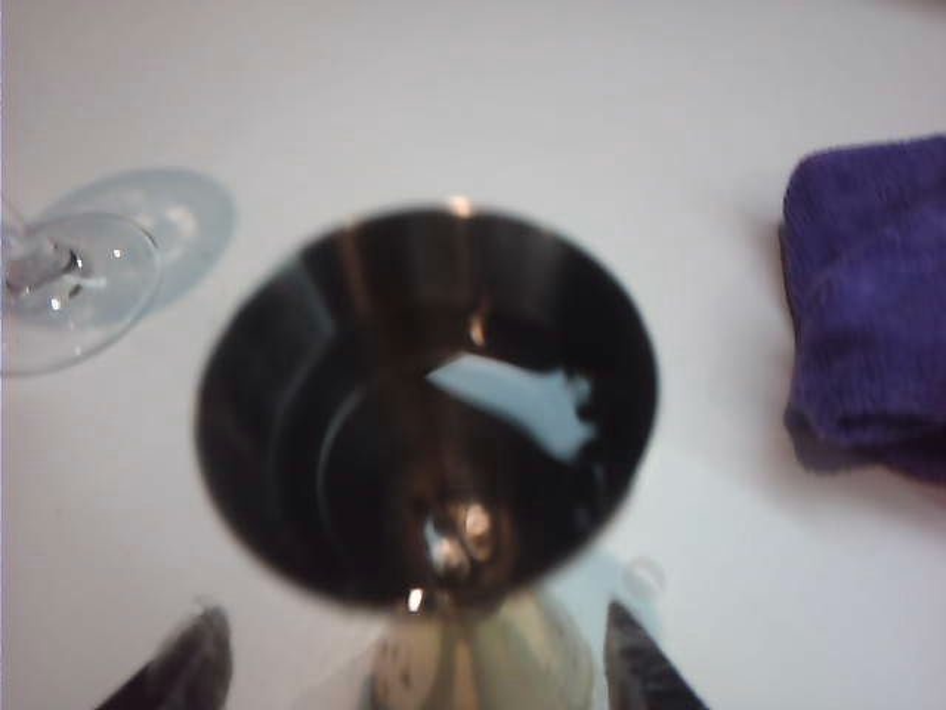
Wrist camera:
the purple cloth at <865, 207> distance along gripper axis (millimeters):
149
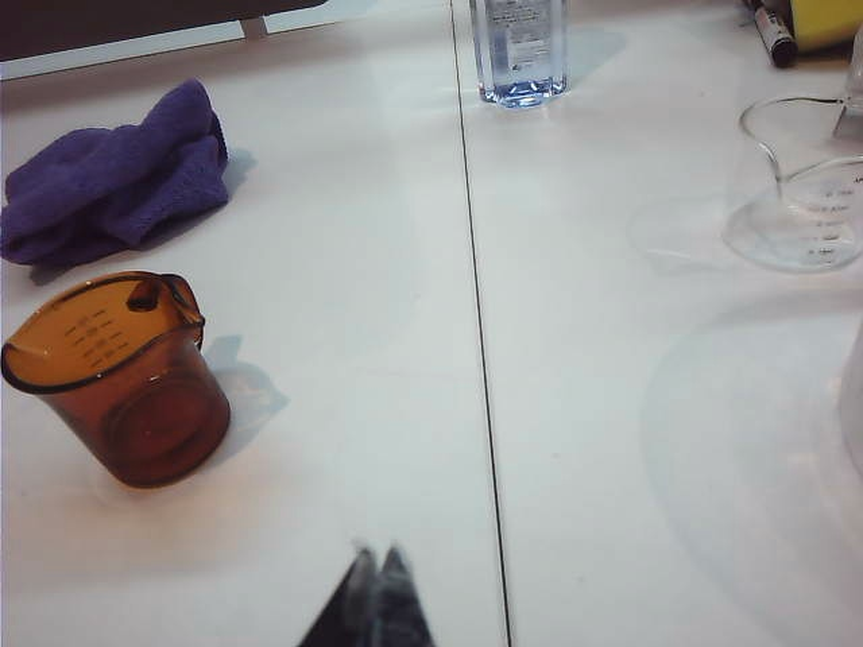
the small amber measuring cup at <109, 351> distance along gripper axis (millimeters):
133
